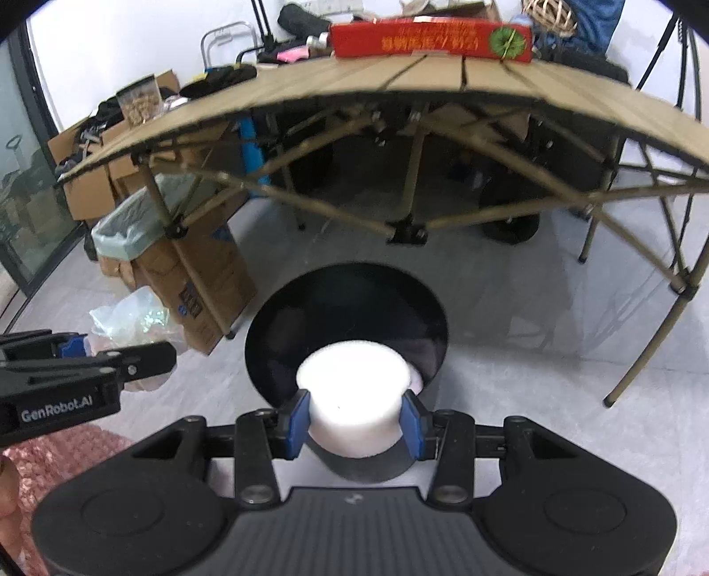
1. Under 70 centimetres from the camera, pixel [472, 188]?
no
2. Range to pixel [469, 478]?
Roughly 6.1 centimetres from the viewpoint.
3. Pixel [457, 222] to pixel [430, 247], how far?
approx 50.7 centimetres
